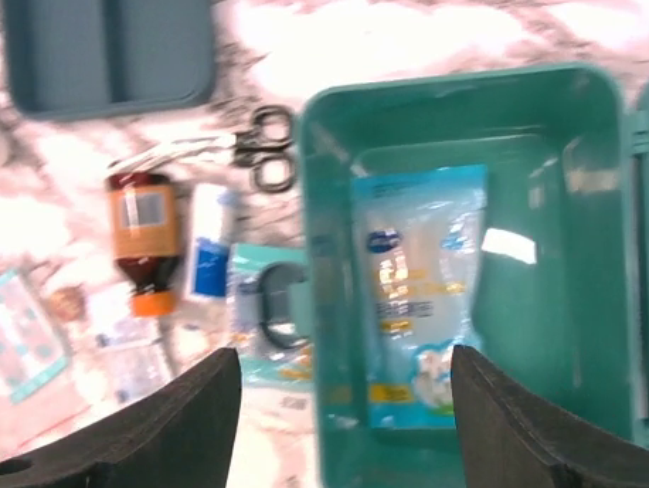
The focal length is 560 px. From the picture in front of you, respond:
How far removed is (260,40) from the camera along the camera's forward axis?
1.369 feet

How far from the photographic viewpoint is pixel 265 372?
384 mm

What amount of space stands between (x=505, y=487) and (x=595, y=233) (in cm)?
25.2

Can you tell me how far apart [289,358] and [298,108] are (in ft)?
0.583

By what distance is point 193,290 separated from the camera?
0.394 metres

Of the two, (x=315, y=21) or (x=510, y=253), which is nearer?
(x=510, y=253)

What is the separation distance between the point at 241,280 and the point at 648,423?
264mm

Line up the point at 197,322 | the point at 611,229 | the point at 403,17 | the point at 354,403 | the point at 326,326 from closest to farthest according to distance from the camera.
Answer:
1. the point at 611,229
2. the point at 326,326
3. the point at 354,403
4. the point at 403,17
5. the point at 197,322

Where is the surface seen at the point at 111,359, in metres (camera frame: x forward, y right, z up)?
(0.427, -0.161, -0.088)

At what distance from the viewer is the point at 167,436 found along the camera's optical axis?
9.2cm

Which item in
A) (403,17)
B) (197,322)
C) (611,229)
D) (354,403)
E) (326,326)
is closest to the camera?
(611,229)

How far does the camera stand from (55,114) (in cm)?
42.1

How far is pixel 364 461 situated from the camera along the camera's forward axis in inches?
13.39

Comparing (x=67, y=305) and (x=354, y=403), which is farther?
(x=67, y=305)

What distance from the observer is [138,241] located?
15.23 inches

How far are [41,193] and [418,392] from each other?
32.8 centimetres

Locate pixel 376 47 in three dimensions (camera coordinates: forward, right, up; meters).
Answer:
(0.399, 0.037, 0.137)

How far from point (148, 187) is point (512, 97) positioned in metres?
0.242

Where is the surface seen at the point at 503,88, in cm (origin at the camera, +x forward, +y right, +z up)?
(28.4, 9.2, 7.9)

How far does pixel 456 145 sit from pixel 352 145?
0.245 feet

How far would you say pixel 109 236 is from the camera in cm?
44.1

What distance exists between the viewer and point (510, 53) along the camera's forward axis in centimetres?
37.9

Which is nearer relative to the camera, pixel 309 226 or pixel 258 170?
pixel 309 226
